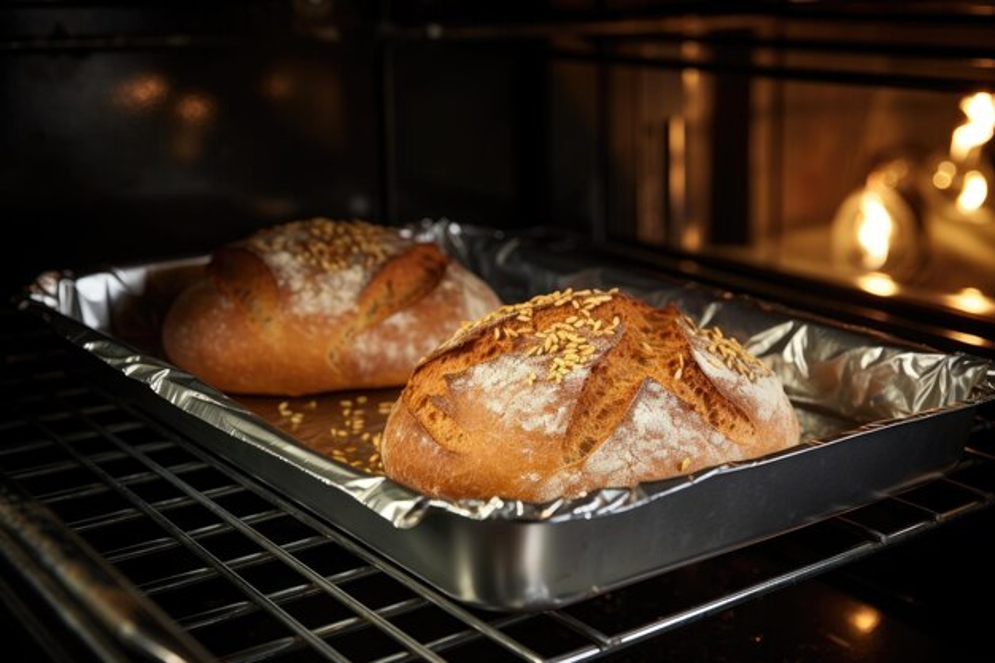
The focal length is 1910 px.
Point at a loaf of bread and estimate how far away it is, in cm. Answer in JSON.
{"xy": [580, 401], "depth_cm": 95.4}
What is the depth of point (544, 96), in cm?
137.3
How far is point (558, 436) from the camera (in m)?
0.94
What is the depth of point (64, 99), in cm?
120.2
